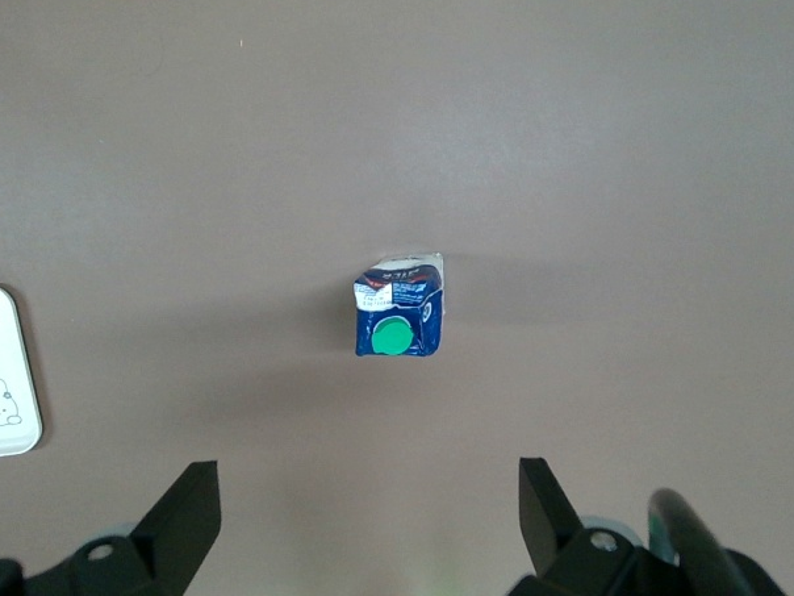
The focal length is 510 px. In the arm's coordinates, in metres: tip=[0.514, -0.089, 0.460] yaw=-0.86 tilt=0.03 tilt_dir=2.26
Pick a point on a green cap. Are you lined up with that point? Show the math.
Green cap: pixel (392, 336)
Spot straight below the gripper: (396, 318)
Error right in the picture ~ -0.003 m
Error up in the picture ~ -0.016 m
Picture right, in the arm's axes = (cos(yaw), sin(yaw)) = (cos(-0.86), sin(-0.86)) = (0.652, -0.758)
Picture up, in the arm's axes = (-sin(yaw), cos(yaw)) = (0.758, 0.652)
Move = error right * picture right + error up * picture up = -0.003 * (0.652, -0.758) + (-0.016) * (0.758, 0.652) = (-0.014, -0.008) m
Goal = tip + move = (0.514, -0.089) + (-0.014, -0.008) = (0.500, -0.097) m
Distance to move = sqrt((-0.014)**2 + (-0.008)**2) = 0.016 m
Lined up (within 0.02 m)? 0.016 < 0.02, so yes
